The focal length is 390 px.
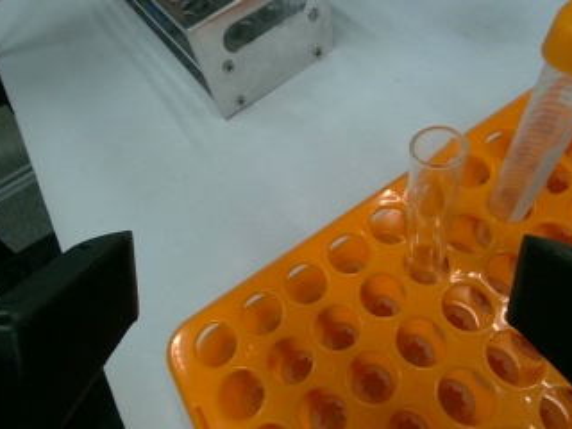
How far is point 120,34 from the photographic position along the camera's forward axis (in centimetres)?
36.7

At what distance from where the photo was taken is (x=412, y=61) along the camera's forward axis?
28.0 centimetres

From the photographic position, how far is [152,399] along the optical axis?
201 mm

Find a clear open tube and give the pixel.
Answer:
[433, 195]

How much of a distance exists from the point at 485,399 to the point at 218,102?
0.230 meters

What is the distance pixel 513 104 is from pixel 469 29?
0.421 ft

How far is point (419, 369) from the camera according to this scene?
0.141 m

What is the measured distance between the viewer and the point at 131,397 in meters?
0.204

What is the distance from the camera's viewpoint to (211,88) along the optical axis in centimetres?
26.2

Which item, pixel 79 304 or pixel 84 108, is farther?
pixel 84 108

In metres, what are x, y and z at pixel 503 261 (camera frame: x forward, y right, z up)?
(0.155, 0.087, -0.019)

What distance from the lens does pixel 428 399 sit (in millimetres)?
136

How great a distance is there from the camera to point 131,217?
0.261 meters

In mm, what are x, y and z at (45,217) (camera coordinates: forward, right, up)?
(1159, -725, -8)

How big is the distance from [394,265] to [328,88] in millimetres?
167

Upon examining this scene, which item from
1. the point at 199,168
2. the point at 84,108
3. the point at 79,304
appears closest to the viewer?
the point at 79,304

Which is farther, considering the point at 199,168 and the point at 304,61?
the point at 304,61

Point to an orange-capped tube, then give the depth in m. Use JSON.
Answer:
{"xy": [563, 99], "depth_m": 0.111}
